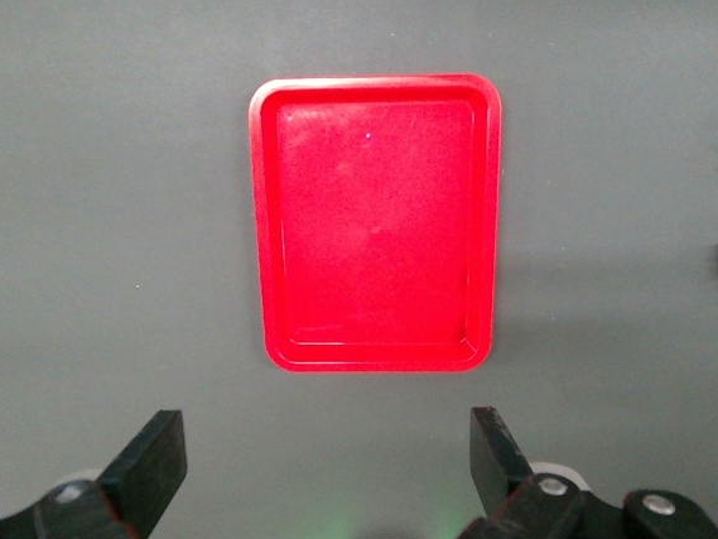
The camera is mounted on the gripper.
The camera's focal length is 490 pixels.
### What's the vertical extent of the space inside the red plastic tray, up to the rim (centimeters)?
2.2cm

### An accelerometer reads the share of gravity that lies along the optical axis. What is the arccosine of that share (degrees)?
15 deg

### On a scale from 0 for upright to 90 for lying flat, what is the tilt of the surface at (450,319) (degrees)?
89 deg

